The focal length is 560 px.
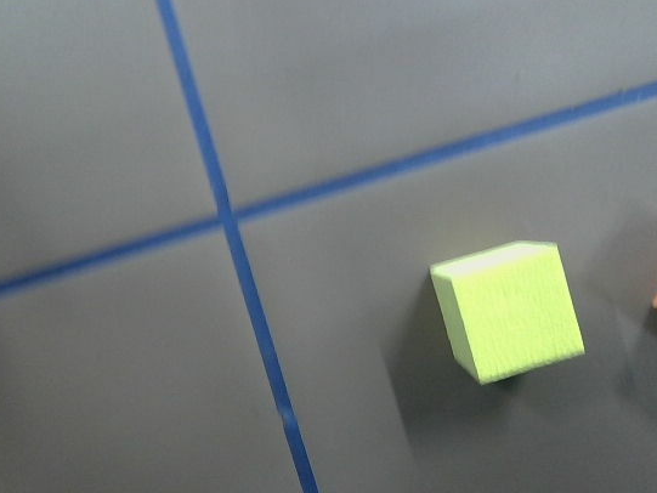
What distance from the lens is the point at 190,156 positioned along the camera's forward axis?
0.364 meters

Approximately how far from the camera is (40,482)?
367 millimetres

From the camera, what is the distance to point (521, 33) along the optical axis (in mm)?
365

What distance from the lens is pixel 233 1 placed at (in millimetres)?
362

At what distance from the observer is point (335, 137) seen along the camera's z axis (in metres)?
0.365

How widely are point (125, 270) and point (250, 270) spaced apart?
0.082 metres

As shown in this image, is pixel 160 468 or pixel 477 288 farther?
pixel 160 468

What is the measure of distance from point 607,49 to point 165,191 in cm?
29.8

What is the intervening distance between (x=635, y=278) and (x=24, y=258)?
39.7 cm

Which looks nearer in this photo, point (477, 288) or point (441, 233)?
point (477, 288)

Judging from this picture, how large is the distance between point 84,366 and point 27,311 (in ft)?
0.170

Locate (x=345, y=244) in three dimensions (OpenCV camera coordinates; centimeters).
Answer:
(1.1, -0.1, 36.7)

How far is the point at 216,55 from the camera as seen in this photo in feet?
1.190

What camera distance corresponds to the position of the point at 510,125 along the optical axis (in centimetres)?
36.6

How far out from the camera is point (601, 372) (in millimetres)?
370

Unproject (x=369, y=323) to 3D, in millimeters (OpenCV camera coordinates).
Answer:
(27, 50, 368)

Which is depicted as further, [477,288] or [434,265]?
[434,265]

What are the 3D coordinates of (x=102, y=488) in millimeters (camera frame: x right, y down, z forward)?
(-149, 160, 368)

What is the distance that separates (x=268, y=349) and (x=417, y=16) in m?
0.234

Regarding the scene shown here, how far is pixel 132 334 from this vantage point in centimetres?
36.7

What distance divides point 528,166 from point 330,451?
0.225 m
